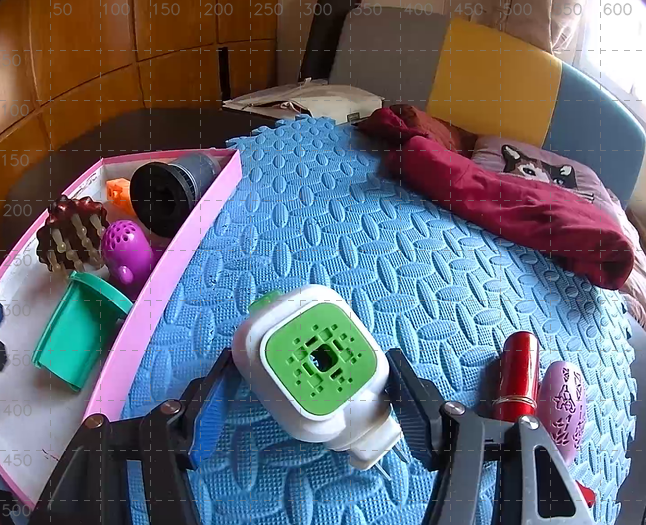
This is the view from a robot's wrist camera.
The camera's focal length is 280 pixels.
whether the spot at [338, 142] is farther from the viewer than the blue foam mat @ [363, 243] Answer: Yes
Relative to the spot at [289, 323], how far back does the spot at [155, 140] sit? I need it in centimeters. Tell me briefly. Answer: About 28.2 cm further away.
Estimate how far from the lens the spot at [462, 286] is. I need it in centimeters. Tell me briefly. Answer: Looks like 17.9 cm.
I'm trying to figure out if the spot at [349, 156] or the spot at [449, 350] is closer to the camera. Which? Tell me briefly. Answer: The spot at [449, 350], it seems.
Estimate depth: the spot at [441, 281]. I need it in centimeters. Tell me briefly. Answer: 18.1 cm or so.
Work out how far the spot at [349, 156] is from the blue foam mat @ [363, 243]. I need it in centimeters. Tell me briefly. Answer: Close to 15.1 cm.
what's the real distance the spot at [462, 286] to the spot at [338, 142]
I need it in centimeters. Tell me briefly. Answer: approx 23.7 cm
